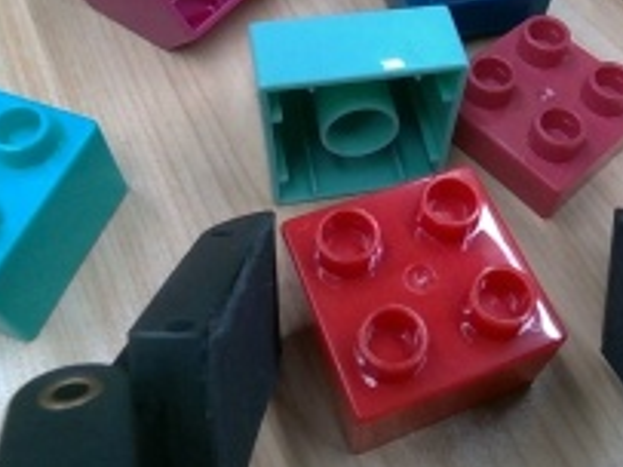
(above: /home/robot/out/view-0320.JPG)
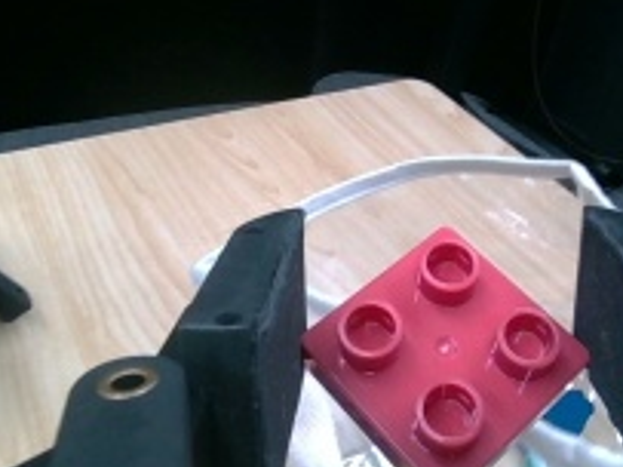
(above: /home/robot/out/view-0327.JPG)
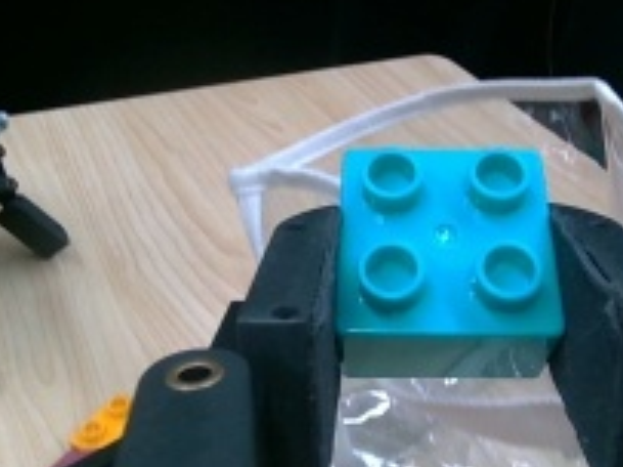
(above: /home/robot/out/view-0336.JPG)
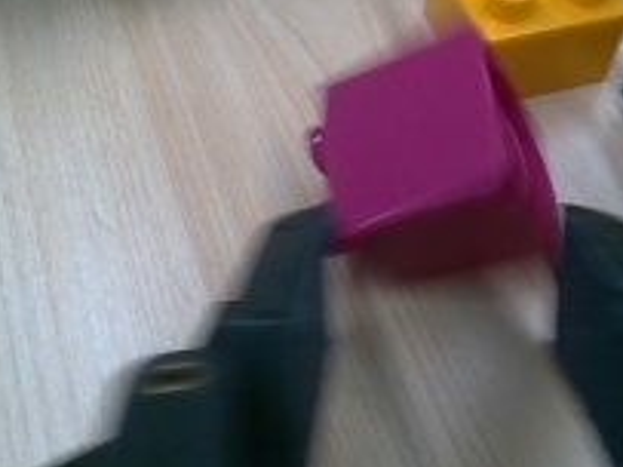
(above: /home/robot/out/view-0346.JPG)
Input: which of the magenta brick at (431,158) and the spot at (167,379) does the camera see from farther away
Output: the magenta brick at (431,158)
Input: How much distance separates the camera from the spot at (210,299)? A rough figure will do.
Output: 12 cm
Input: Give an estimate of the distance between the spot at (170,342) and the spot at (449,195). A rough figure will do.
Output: 5 cm
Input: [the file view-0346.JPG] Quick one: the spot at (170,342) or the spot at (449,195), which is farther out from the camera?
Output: the spot at (170,342)
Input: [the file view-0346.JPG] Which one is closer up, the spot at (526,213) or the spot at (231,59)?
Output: the spot at (526,213)
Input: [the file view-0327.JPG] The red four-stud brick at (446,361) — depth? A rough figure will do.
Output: 9 cm
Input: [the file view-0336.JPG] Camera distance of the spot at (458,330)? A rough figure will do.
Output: 9 cm
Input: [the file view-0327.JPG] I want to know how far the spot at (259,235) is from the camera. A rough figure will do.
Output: 10 cm
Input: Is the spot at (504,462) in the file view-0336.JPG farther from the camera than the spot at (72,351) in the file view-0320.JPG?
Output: yes
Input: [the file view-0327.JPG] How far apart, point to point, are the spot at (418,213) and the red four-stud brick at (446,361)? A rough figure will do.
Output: 45 cm
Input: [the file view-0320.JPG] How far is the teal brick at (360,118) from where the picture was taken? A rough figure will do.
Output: 11 cm
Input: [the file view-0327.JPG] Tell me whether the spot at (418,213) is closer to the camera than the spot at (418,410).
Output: no
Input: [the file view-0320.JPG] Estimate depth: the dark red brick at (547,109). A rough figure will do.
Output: 11 cm
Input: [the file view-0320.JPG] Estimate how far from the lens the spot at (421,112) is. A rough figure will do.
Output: 11 cm
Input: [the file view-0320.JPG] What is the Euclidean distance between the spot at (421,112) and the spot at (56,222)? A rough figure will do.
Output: 6 cm
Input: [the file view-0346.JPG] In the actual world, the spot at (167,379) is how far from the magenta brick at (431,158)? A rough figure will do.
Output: 4 cm
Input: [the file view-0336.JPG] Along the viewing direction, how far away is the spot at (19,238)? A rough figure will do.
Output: 42 cm
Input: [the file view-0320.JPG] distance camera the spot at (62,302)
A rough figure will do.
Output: 11 cm
